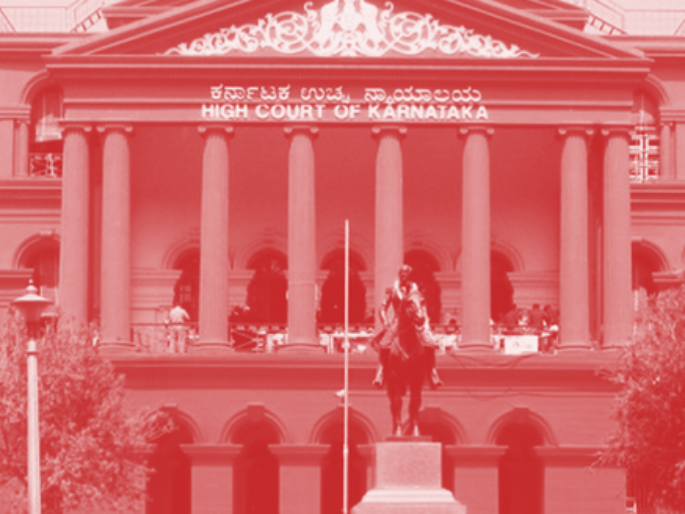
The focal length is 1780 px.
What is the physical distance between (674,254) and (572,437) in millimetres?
12220

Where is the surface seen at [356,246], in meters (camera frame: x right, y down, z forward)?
(0.45, -0.33, 57.06)

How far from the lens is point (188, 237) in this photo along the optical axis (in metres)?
57.0

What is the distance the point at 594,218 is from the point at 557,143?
267cm

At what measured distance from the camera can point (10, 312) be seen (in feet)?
180

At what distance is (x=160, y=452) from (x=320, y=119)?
10.8 m

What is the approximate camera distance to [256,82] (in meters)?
51.8

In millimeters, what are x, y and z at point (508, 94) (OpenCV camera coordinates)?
(4861, -4751, 51914)

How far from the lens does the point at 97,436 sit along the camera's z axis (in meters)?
43.0

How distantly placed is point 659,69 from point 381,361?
3725cm

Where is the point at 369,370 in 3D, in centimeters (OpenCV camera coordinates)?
(75, 321, 5031)

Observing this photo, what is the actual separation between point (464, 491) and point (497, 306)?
9334mm

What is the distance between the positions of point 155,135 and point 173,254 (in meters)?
3.97

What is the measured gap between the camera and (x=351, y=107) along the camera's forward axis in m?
51.7

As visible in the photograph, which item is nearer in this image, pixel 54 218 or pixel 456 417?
pixel 456 417

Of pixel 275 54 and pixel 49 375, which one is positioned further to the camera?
pixel 275 54

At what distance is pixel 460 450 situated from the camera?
4973 cm

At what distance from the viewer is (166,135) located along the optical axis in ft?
183

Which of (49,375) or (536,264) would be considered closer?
(49,375)

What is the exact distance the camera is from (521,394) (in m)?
50.2

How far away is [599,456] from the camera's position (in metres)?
46.8
